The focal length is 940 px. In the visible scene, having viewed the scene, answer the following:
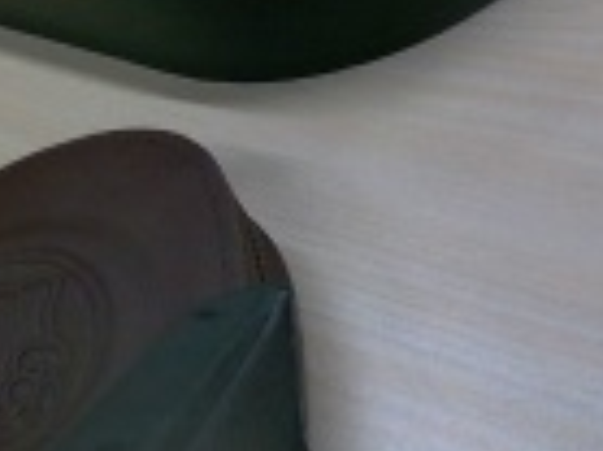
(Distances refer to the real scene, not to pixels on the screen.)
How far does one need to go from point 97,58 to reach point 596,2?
0.127m

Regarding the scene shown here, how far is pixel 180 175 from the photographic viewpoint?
18.3 cm

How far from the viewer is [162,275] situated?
16.8 centimetres

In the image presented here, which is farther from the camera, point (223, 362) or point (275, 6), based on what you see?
point (275, 6)

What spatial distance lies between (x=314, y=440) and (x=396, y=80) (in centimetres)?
8.6

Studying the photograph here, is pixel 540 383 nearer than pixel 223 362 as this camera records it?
No

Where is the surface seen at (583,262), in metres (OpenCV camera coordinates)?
(0.052, 0.007, 0.168)

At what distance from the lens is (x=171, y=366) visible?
88mm

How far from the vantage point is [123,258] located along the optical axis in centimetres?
17.5

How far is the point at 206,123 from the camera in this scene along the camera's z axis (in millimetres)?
230

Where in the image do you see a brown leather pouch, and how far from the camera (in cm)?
(2, 357), 17.1 cm

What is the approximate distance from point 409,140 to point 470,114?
0.014m

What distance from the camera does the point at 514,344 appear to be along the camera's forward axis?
164mm

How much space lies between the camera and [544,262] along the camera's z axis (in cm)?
17.1

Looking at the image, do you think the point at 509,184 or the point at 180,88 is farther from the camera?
the point at 180,88

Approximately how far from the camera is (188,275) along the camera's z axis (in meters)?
0.166

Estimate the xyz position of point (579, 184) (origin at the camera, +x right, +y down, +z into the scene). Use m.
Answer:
(0.054, -0.008, 0.178)
